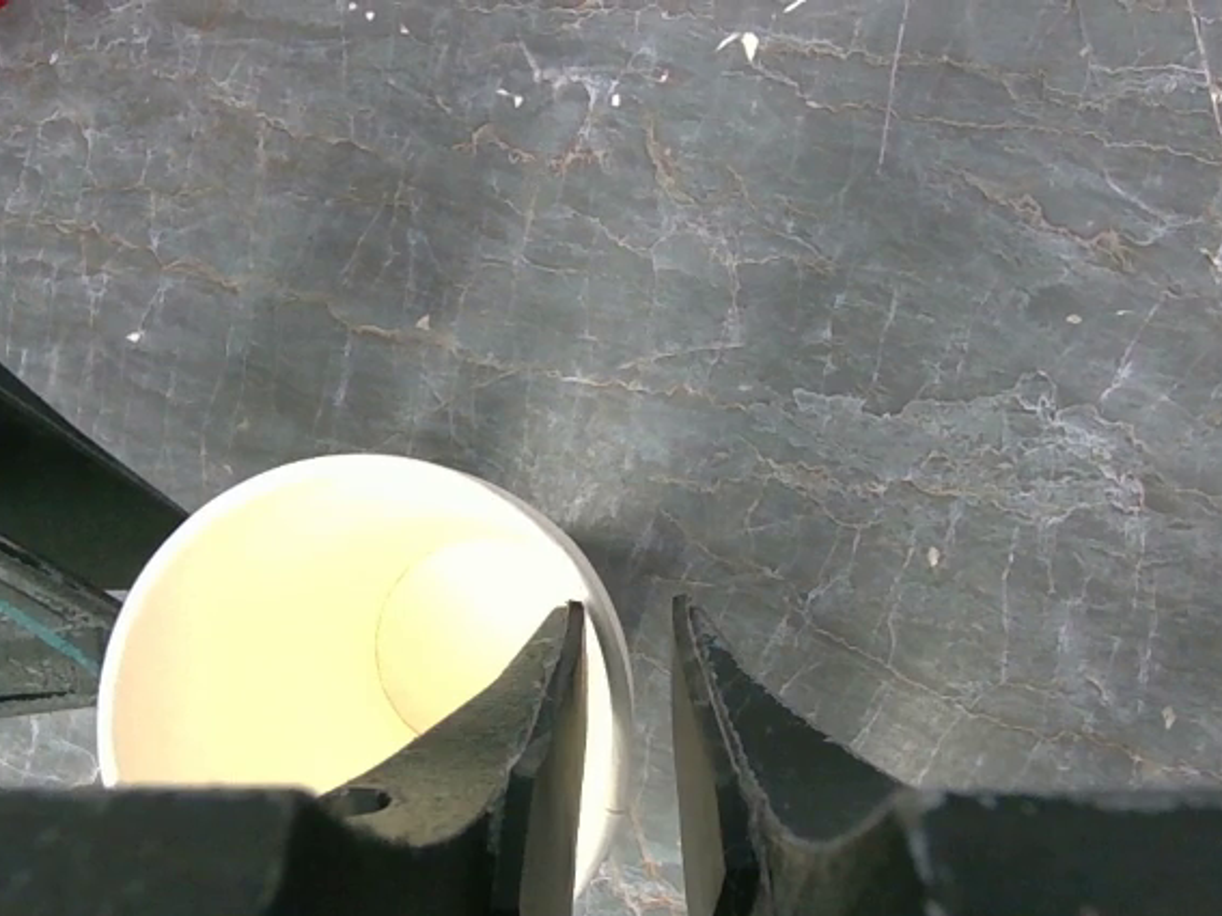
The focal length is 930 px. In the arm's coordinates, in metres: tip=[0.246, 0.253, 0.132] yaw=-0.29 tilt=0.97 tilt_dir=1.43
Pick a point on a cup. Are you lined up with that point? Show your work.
Cup: at (341, 598)
Spot straight below the gripper: (720, 606)
Offset right in the image ≈ -0.071 m
Offset up in the image ≈ 0.003 m
Image right, in the arm's axes = (cos(yaw), sin(yaw)) = (cos(-0.29), sin(-0.29)) = (0.958, -0.286)
Image up, in the arm's axes = (-sin(yaw), cos(yaw)) = (0.286, 0.958)
Move = offset right · image right + offset up · image up = -0.071 · (0.958, -0.286) + 0.003 · (0.286, 0.958) = (-0.067, 0.023) m
Target = tip + move = (0.246, 0.253) + (-0.067, 0.023) = (0.179, 0.276) m
Length of the move = √((-0.067)² + 0.023²) = 0.071 m
Lined up (within 0.02 m)? 0.071 ≥ 0.02, so no
